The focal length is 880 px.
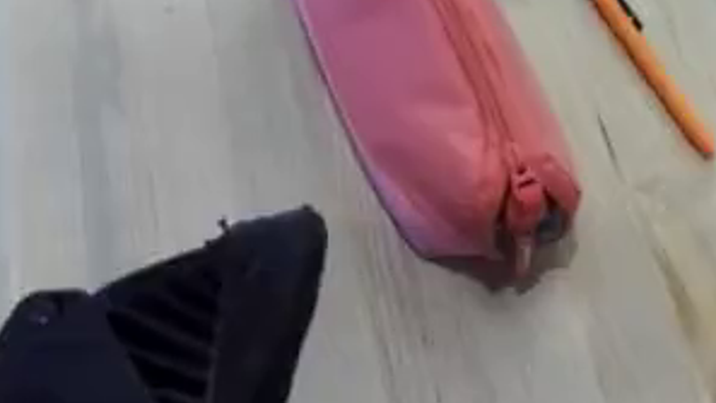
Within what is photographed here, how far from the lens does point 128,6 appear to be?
0.491 m

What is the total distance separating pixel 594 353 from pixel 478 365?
0.052 meters

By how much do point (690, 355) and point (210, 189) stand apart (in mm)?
236

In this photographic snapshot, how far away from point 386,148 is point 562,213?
81 mm

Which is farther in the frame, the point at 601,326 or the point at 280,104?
the point at 280,104

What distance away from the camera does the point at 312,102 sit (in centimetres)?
45.6

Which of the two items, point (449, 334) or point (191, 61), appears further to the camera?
point (191, 61)

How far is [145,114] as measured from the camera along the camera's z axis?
1.506 feet

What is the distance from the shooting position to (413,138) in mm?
370

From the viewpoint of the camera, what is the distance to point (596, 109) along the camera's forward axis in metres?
0.443

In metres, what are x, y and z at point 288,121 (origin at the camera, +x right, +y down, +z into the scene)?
(-0.033, -0.040, 0.451)

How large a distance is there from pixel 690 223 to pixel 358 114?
168mm

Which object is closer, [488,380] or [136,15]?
[488,380]

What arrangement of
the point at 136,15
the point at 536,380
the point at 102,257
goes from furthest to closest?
the point at 136,15 → the point at 102,257 → the point at 536,380

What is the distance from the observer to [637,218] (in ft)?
1.356

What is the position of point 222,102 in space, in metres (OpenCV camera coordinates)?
(-0.065, -0.050, 0.459)

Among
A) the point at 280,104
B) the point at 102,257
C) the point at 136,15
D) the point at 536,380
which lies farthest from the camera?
the point at 136,15

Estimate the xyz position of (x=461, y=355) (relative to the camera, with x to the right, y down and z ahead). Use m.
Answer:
(0.046, 0.068, 0.390)

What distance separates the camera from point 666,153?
42.8 centimetres

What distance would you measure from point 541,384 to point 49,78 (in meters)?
0.285

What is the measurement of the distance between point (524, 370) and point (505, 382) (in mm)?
10

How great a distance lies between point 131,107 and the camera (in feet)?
1.512

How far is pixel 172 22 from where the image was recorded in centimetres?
48.4
